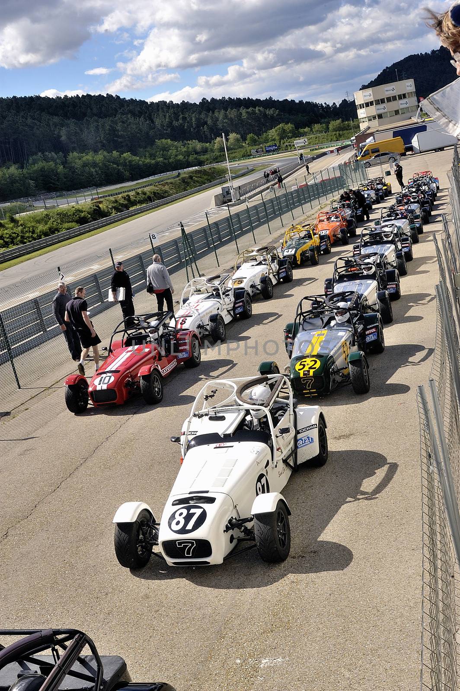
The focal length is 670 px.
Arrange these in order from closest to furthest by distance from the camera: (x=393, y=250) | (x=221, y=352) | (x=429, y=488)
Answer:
(x=429, y=488) → (x=221, y=352) → (x=393, y=250)

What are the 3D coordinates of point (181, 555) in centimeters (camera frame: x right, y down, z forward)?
(-49, 213, 677)

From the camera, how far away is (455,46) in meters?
3.85

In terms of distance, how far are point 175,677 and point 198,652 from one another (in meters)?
0.33

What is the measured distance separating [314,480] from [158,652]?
3.33 m

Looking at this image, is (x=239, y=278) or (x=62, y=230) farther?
(x=62, y=230)

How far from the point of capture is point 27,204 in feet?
255

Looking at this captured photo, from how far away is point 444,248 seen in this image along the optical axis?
23.7 feet

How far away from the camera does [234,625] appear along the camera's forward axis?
19.8 feet

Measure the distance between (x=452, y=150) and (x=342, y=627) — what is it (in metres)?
63.8

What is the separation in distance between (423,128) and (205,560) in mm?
69125

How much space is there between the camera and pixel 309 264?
941 inches

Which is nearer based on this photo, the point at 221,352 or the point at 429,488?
the point at 429,488

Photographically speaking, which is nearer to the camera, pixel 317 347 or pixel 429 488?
pixel 429 488

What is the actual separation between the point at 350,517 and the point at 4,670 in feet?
14.5

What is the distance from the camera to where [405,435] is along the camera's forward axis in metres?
9.20

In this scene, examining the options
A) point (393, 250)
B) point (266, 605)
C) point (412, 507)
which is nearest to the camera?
point (266, 605)

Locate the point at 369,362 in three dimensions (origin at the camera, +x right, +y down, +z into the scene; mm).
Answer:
(2627, 322, 12609)

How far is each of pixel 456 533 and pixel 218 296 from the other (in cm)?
1460

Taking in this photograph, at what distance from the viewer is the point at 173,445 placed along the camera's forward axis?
35.2 ft

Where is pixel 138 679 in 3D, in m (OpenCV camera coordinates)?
(-0.76, 2.77, 5.54)

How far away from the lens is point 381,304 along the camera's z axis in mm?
14648

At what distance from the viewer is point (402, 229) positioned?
71.2ft
